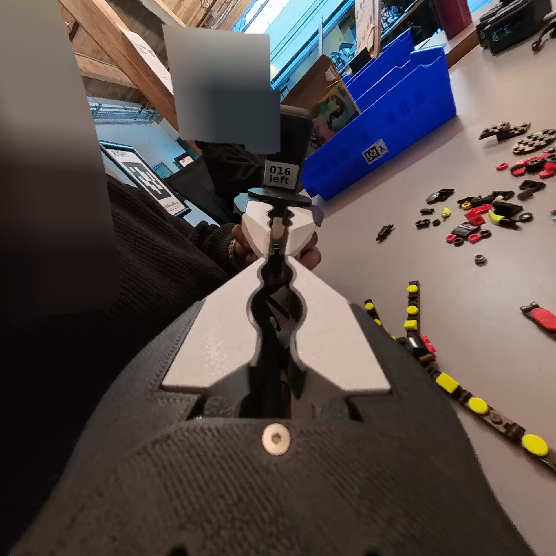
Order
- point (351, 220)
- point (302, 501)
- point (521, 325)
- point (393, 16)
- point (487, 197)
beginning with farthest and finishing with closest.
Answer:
point (393, 16), point (351, 220), point (487, 197), point (521, 325), point (302, 501)

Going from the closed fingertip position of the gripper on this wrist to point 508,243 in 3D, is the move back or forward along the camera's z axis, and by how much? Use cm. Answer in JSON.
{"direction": "forward", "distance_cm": 3.7}

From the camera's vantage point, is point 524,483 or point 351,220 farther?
point 351,220

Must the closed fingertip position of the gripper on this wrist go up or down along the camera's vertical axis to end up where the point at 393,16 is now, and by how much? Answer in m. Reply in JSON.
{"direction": "up", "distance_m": 4.094}

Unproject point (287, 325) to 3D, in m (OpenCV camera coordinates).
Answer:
(0.013, 0.065, 0.320)

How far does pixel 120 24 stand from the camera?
144.5 centimetres

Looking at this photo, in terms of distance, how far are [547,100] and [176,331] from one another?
45.8 centimetres

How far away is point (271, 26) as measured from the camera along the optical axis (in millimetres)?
4846

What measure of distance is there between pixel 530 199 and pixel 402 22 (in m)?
4.823

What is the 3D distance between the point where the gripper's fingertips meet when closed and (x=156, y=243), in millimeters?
208

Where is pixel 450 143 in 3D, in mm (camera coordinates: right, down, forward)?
(260, -203, 352)

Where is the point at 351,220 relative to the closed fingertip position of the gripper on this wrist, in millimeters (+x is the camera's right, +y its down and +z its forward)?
(125, -83, 245)

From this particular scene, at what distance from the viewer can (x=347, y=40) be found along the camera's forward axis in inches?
182.15

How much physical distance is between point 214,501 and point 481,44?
871 mm

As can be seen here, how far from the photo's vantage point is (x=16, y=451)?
0.450ft

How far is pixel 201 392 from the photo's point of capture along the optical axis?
6.3 cm

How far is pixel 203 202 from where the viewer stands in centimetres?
121.5

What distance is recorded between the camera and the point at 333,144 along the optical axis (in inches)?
17.72

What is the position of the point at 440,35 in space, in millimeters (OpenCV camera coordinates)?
(577, -863, 829)

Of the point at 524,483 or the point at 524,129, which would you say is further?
the point at 524,129

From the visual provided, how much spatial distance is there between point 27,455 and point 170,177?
125.2 centimetres

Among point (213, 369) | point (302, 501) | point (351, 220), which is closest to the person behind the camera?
point (302, 501)

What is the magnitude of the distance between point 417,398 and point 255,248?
0.129 meters

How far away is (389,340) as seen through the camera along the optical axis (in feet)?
0.257

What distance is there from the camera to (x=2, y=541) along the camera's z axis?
127mm

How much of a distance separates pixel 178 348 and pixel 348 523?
2.32 inches

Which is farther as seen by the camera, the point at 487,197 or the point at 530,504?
the point at 487,197
